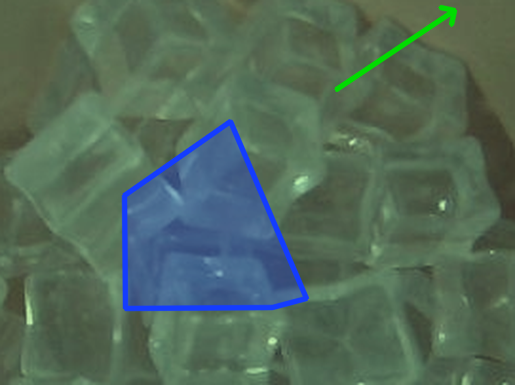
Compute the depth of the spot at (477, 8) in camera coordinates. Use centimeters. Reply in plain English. 18.2 cm.
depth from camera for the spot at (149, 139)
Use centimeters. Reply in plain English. Depth: 16.4 cm.
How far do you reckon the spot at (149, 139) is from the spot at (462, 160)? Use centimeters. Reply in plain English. roughly 6.5 cm
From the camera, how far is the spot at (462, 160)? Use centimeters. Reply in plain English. Its depth is about 18.7 cm.
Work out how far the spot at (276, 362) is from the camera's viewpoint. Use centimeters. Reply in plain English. Estimated at 16.9 cm.
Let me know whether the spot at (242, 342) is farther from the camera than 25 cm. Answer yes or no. No
